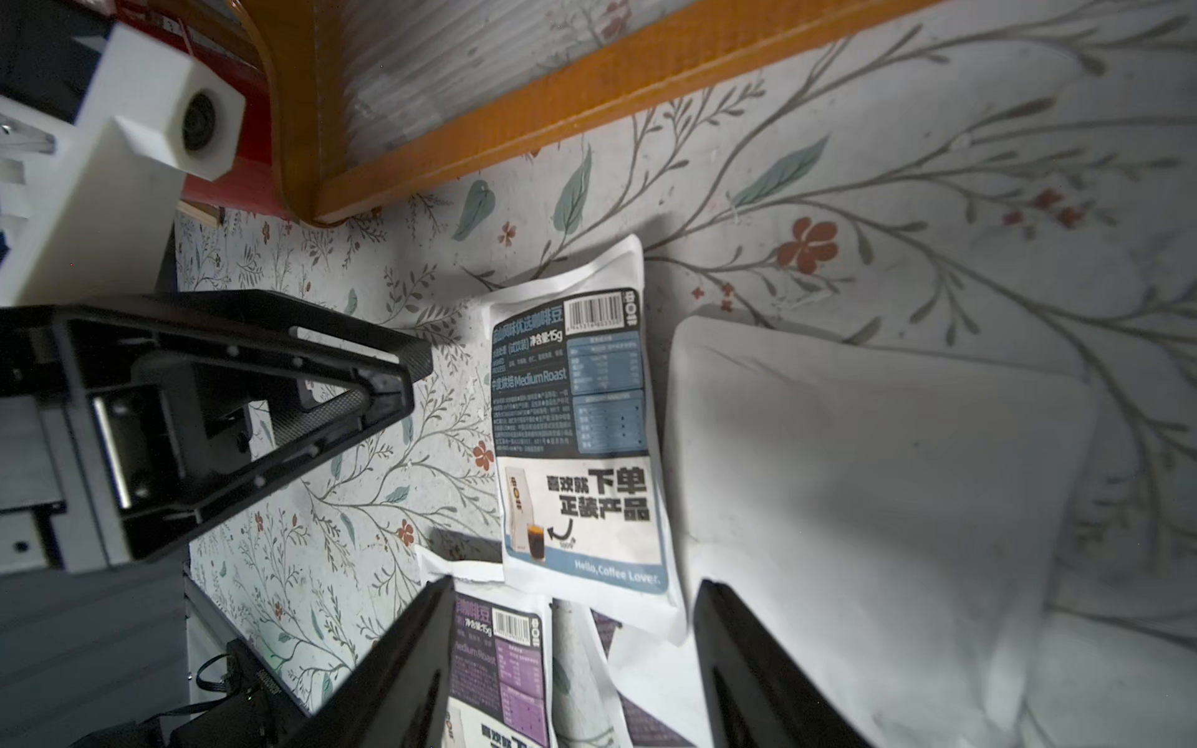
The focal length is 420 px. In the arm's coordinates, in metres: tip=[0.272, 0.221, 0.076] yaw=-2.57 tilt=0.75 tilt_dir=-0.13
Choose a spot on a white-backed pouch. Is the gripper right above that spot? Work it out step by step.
White-backed pouch: at (588, 543)
Going straight down, the gripper lands at: (687, 521)
Offset right in the picture ~ -0.034 m
Offset up in the picture ~ -0.011 m
Picture right, in the arm's axes = (cos(yaw), sin(yaw)) = (cos(-2.57), sin(-2.57)) = (-0.841, -0.541)
Picture up, in the arm's axes = (-sin(yaw), cos(yaw)) = (0.541, -0.841)
Move = offset right * picture right + offset up * picture up = -0.034 * (-0.841, -0.541) + (-0.011) * (0.541, -0.841) = (0.023, 0.028) m
New position = tip + move = (0.272, 0.221) + (0.023, 0.028) = (0.295, 0.249) m
Length of the move = sqrt(0.023**2 + 0.028**2) = 0.036 m
Lined up (within 0.02 m)? 0.036 >= 0.02, so no
